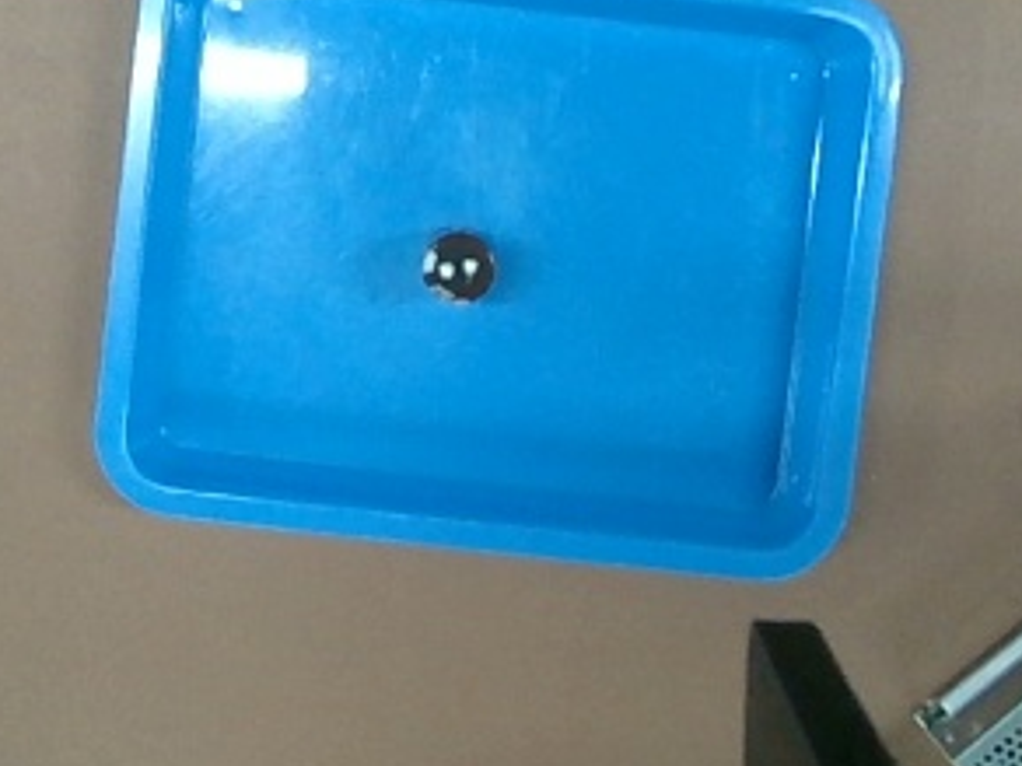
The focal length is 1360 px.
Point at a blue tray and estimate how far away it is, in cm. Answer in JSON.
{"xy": [638, 152], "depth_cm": 62.2}
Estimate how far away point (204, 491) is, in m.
0.59
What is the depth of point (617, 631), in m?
0.63
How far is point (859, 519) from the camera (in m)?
0.63
